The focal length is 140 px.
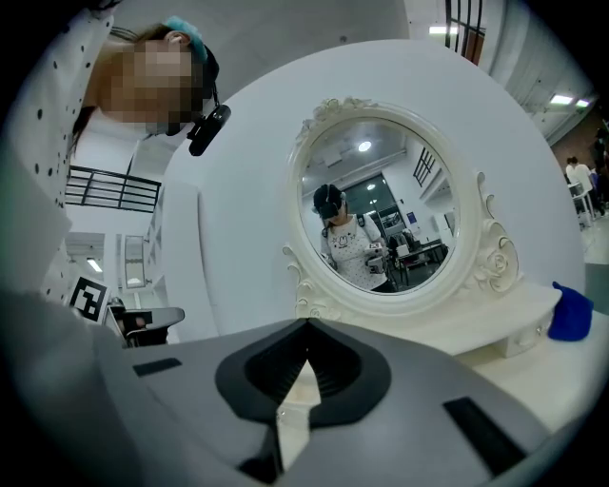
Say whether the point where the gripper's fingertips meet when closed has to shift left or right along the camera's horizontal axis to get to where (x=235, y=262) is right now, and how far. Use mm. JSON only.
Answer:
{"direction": "left", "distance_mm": 334}

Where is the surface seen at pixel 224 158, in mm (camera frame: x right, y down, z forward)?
(-521, -550, 759)

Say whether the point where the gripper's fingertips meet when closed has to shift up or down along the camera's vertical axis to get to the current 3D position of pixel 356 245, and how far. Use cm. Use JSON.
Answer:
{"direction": "up", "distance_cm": 5.1}

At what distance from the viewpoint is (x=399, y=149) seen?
341 millimetres

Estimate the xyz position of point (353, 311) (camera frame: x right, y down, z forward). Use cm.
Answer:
(12.5, 17.7, 35.4)

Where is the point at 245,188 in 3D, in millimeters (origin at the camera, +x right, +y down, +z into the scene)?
(-292, -268, 629)

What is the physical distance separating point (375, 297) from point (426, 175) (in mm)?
366

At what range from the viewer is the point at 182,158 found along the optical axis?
1312 mm

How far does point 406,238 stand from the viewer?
1.120ft

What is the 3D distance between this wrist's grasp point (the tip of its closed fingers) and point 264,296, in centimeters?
50.7

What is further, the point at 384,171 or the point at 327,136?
the point at 327,136

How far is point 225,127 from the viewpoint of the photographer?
0.802m

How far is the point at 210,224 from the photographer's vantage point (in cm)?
78.2

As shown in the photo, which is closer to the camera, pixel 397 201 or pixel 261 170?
pixel 397 201

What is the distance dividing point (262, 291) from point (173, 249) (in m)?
0.635

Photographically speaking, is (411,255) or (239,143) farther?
(239,143)

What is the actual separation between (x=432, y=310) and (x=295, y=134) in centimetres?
73.4

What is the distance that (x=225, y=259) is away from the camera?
69.4cm

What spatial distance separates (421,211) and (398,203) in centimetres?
6.7

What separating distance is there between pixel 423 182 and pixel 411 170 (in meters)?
0.048

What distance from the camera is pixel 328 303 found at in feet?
1.267

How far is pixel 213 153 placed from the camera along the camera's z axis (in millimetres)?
850

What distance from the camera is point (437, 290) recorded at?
265mm

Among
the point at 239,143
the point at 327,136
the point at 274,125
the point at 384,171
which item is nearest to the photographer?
the point at 384,171

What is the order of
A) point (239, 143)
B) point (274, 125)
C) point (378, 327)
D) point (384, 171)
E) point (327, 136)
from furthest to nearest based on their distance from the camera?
point (239, 143) > point (274, 125) > point (327, 136) > point (384, 171) > point (378, 327)

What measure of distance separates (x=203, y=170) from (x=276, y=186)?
2.843 ft

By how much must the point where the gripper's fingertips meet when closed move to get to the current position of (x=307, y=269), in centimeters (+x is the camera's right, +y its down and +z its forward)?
(1.1, 1.8, 30.1)
